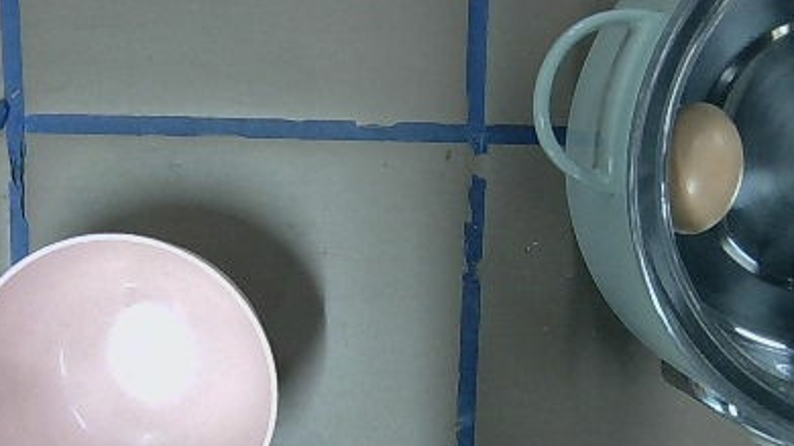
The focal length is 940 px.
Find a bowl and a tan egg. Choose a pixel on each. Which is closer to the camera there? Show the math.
Bowl: pixel (121, 371), depth ≈ 50.4 cm
Tan egg: pixel (703, 176), depth ≈ 41.4 cm
Compare the depths: 41.4 < 50.4
Closer to the camera: tan egg
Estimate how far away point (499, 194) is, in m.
0.496
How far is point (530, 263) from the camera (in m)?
0.502
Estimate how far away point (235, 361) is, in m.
0.490
